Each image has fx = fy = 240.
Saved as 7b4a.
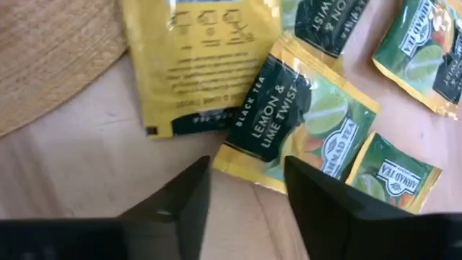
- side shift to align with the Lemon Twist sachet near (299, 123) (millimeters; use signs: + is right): 23
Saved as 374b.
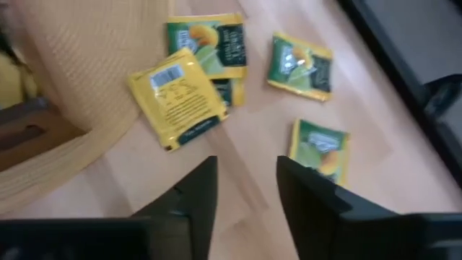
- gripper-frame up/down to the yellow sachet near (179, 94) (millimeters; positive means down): -11
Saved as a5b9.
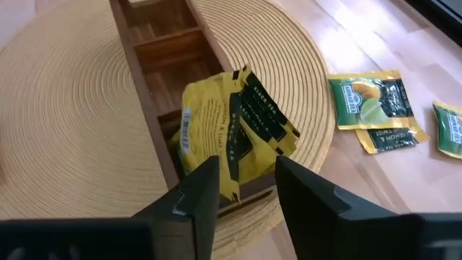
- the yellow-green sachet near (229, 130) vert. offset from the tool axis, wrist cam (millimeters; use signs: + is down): -12
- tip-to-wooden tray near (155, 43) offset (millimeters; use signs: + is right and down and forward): -79, -54, 131
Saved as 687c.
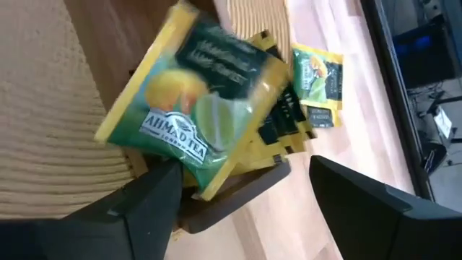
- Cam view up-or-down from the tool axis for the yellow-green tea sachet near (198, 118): up
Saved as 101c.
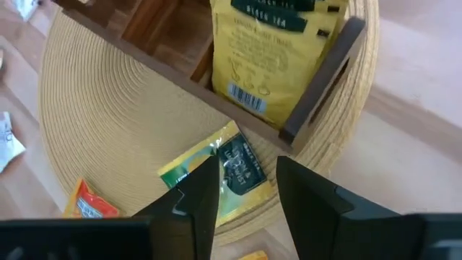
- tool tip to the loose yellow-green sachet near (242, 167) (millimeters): 74
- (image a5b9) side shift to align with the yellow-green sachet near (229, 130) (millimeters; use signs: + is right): -11
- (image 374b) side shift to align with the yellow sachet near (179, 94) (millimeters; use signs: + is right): -56
